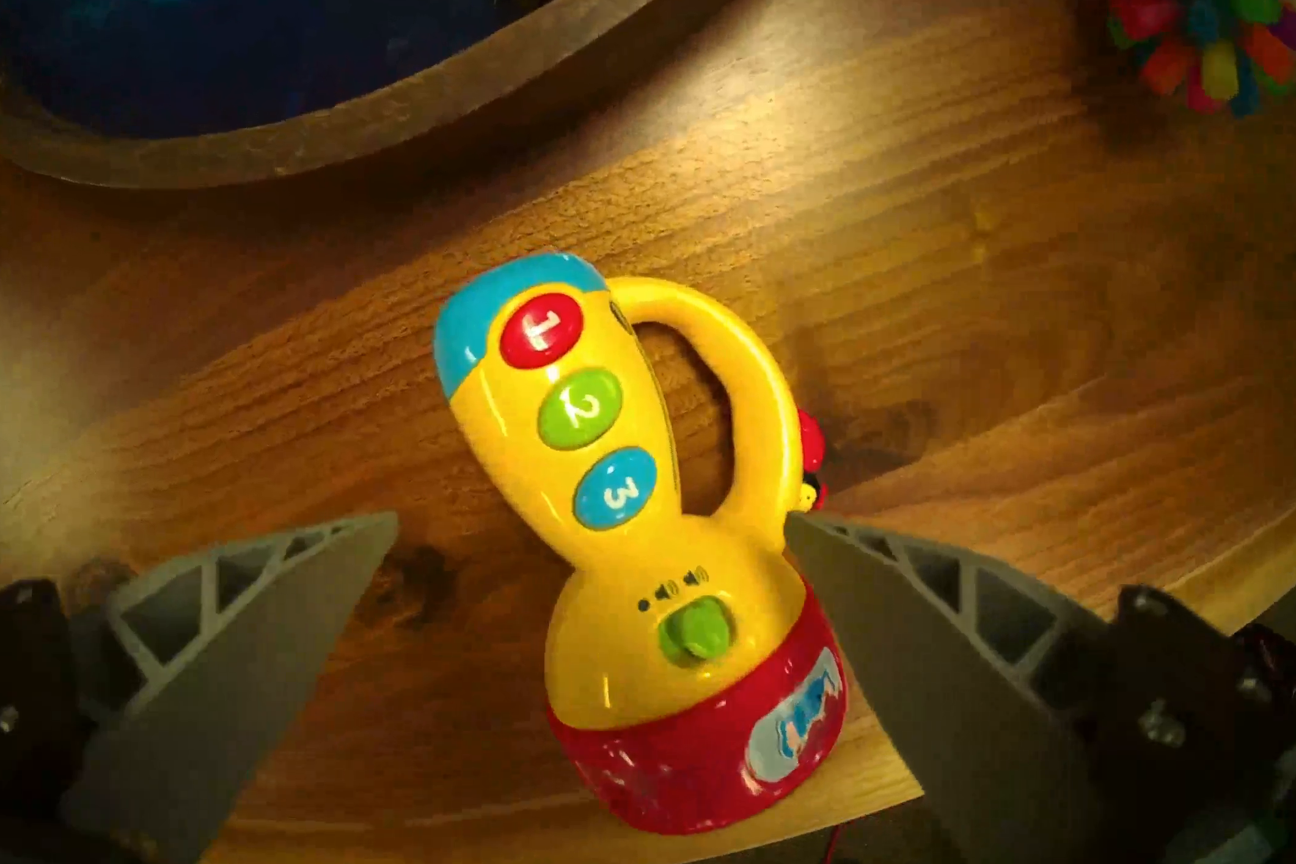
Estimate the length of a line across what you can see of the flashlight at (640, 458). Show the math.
True span ~ 13.8 cm
Endpoints: (575, 256), (754, 813)
Span in the image = sqrt((754 - 575)**2 + (813 - 256)**2) = 585 px
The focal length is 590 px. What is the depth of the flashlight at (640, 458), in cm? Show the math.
Depth = focal length * true span / span in the image = 590 * 13.8 / 585 = 13.9 cm
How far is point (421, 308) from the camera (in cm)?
19.7
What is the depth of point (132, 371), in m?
0.211
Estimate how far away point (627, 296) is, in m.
0.172
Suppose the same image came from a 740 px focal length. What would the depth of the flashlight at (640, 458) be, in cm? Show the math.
Depth = focal length * true span / span in the image = 740 * 13.8 / 585 = 17.5 cm
